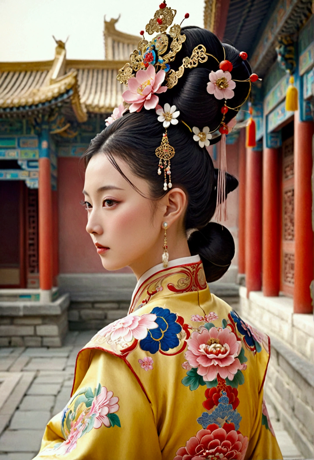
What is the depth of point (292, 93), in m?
3.885
